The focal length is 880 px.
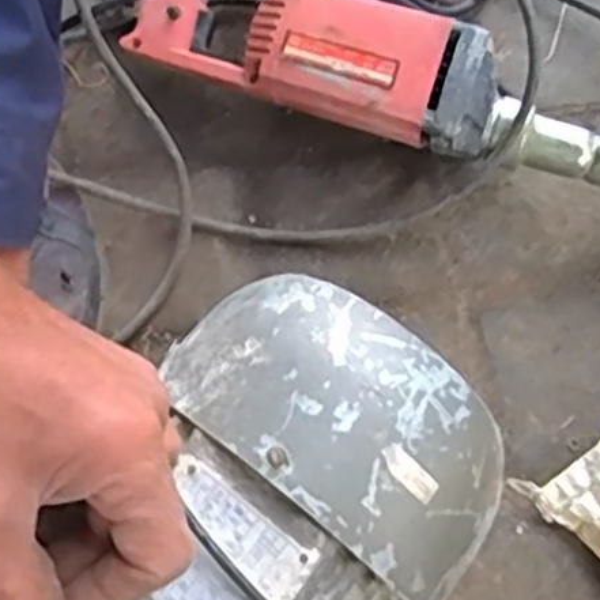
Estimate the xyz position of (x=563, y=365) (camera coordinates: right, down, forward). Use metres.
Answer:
(0.166, 0.040, 0.559)

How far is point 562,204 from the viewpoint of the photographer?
1.972ft

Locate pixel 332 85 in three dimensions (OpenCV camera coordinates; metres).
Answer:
(0.021, -0.140, 0.563)

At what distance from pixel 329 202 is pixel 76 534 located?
0.330 meters

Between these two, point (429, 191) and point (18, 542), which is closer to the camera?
point (18, 542)

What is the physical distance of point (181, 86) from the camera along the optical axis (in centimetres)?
64.3

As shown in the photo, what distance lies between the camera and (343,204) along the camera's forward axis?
60.2 centimetres

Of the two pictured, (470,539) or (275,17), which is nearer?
(470,539)

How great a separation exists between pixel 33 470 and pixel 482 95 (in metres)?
0.382

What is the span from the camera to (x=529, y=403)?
55.1cm

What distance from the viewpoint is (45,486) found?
0.952 ft

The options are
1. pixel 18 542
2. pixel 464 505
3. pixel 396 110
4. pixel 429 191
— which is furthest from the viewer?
pixel 429 191

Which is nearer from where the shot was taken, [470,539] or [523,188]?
[470,539]

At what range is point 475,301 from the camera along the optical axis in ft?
1.893

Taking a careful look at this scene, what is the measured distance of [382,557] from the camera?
0.367 metres

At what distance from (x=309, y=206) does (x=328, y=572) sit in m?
0.288

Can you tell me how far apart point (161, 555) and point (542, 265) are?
0.366 m

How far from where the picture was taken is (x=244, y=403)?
0.377 m

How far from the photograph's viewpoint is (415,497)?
373 millimetres

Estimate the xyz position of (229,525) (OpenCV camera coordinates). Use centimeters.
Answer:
(-2.8, 8.9, 36.4)

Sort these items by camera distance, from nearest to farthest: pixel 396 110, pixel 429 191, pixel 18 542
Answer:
pixel 18 542 → pixel 396 110 → pixel 429 191

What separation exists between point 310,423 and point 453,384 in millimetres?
69

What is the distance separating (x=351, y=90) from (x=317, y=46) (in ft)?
0.122
